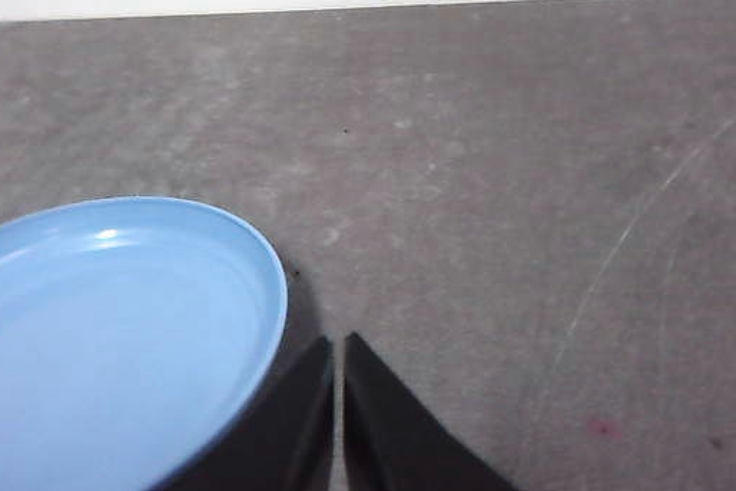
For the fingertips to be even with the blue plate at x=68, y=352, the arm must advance 0.148 m.
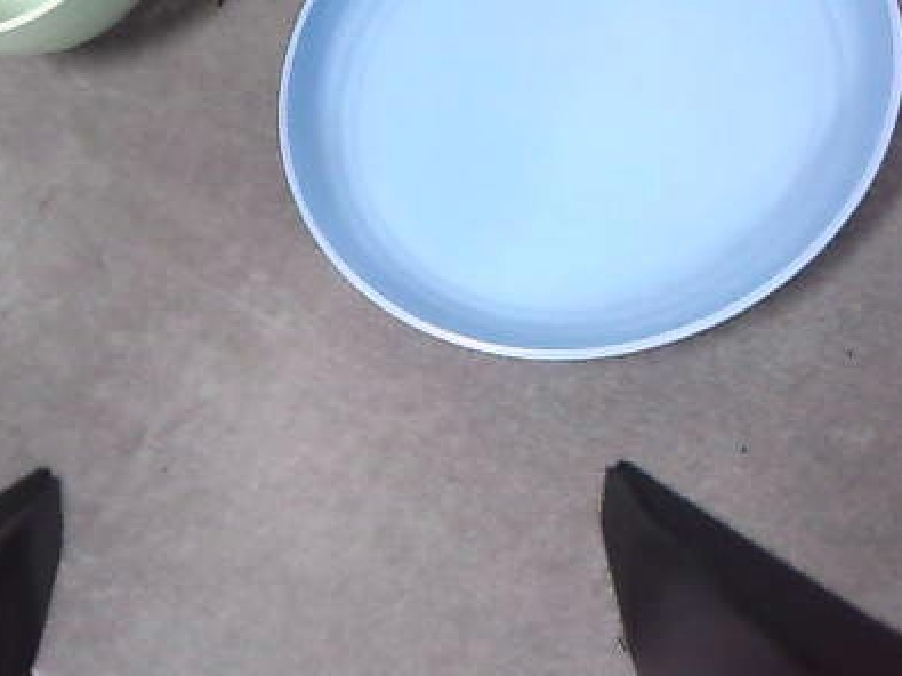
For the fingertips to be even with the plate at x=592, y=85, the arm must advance 0.250 m.
